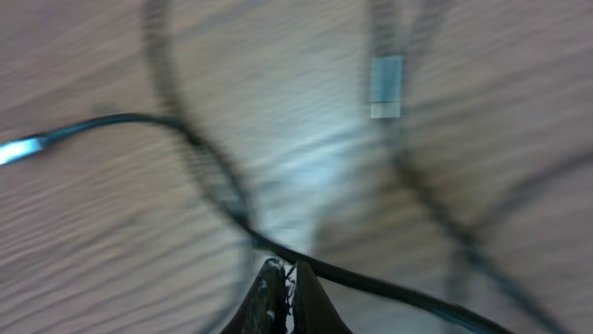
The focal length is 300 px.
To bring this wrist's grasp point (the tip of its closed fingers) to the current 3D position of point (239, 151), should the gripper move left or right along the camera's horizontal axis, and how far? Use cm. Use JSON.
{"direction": "left", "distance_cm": 2.9}

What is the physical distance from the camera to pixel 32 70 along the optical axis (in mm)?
189

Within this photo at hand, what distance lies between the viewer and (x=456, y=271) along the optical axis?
0.137m

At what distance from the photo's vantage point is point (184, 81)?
16.6 centimetres

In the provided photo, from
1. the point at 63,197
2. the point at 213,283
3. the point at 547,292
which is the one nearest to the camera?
the point at 547,292

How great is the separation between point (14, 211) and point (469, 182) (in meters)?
0.270

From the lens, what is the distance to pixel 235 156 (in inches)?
6.29

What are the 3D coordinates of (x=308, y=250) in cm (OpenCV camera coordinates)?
(0.7, 4.3, 15.2)

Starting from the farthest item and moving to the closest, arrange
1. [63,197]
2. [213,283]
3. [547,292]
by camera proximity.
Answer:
[63,197] → [213,283] → [547,292]

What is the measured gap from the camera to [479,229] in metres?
0.134

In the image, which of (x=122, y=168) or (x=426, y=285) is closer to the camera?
(x=426, y=285)

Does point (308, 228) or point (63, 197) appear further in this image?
point (63, 197)

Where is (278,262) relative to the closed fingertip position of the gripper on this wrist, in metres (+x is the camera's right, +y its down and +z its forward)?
(-0.007, 0.013, 0.054)

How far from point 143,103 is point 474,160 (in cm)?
17.5

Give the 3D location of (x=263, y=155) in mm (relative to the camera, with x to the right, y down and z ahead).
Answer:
(-16, -5, 157)

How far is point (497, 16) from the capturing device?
132mm

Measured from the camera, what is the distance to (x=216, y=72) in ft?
0.531

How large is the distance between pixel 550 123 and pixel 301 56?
0.115 metres

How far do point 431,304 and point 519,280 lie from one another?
3.9 cm

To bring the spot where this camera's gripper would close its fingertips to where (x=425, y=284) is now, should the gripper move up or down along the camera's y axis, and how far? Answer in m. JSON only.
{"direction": "down", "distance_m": 0.021}

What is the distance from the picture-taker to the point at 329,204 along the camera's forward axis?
0.490 ft

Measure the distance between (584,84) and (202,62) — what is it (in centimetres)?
17.7

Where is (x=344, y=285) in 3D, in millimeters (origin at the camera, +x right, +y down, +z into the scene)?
(25, 59, 148)

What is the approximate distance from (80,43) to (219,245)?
0.149 metres

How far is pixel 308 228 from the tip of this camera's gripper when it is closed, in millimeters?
58

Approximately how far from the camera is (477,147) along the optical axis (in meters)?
0.134
